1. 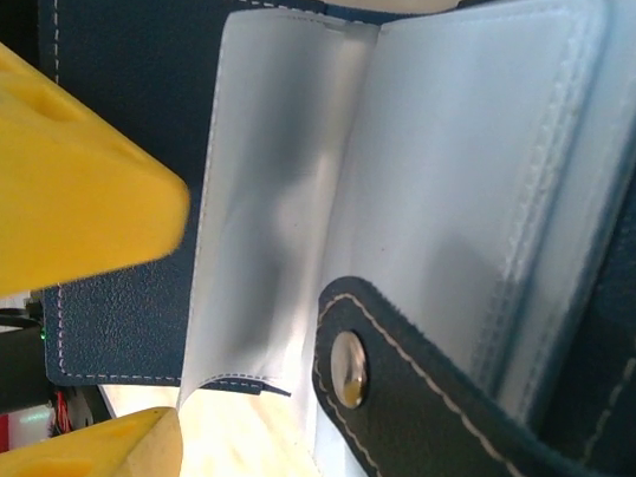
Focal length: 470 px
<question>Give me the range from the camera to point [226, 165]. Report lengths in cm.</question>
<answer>9.6 centimetres</answer>
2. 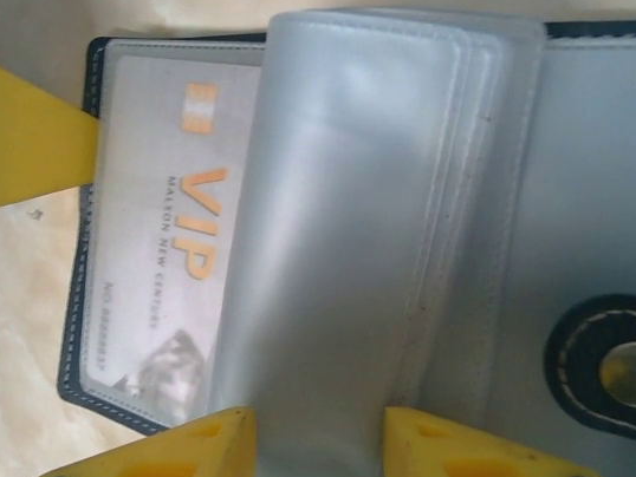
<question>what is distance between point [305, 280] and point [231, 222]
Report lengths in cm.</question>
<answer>2.8 centimetres</answer>
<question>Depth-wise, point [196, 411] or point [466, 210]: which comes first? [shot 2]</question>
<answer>point [466, 210]</answer>
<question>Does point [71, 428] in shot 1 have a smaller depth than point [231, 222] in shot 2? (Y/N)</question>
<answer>N</answer>
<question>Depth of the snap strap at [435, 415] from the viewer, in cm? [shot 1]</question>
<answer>5.0 centimetres</answer>
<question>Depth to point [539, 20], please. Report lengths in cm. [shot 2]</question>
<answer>8.4 centimetres</answer>
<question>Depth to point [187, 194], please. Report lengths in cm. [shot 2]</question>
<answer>11.1 centimetres</answer>
